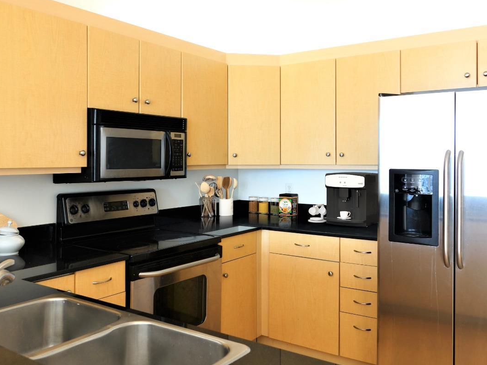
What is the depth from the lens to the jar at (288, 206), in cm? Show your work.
Opposite edges: (287, 192), (287, 216)
True span parallel to the image plane ≈ 20.2 cm
Span in the image = 216 - 192 = 24 px
Focal length ≈ 460 px
Depth = focal length · true span / span in the image = 460 · 20.2 / 24 = 387.2 cm
